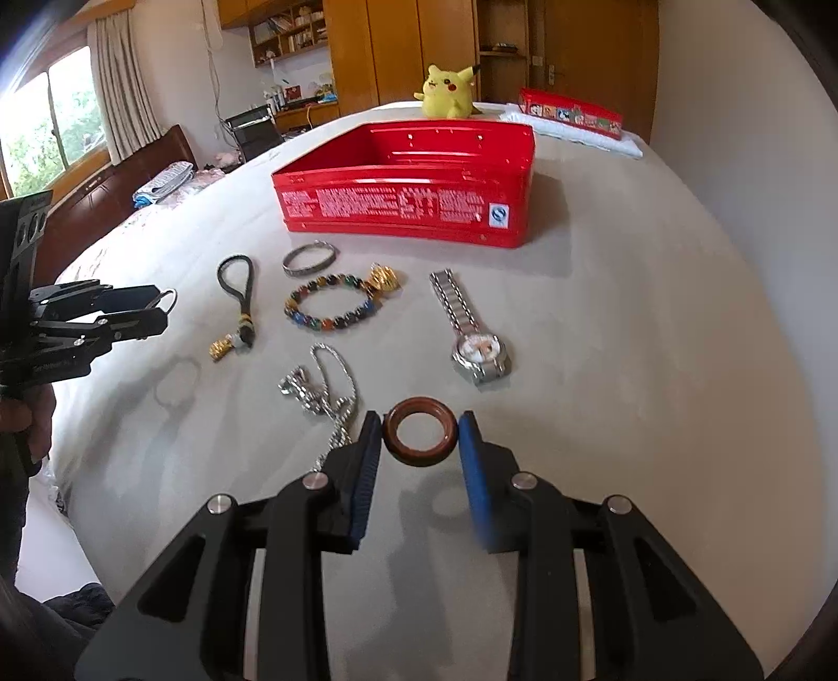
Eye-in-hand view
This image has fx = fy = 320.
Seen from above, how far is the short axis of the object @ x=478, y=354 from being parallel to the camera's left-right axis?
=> 3 deg
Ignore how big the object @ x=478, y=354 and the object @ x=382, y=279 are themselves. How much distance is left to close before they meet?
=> 2.4 cm
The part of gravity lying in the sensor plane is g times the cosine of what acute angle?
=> 49 deg
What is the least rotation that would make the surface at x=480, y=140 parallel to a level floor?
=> 84 deg
